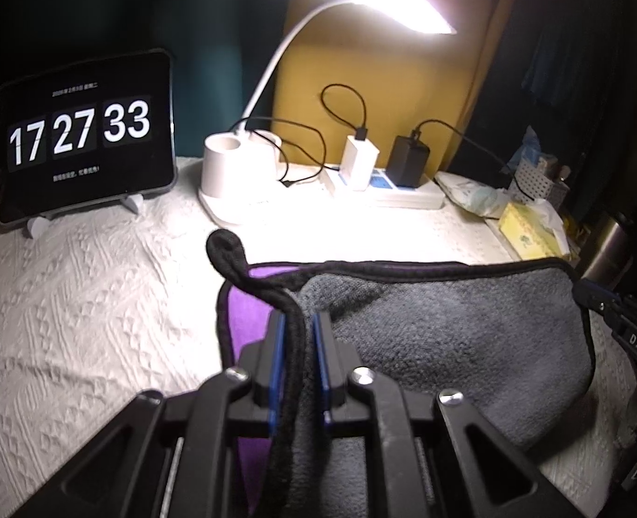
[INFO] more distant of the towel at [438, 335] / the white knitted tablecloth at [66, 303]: the white knitted tablecloth
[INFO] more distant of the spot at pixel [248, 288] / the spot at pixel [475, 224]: the spot at pixel [475, 224]
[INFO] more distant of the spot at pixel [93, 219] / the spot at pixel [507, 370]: the spot at pixel [93, 219]
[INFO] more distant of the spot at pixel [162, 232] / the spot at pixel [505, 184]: the spot at pixel [505, 184]
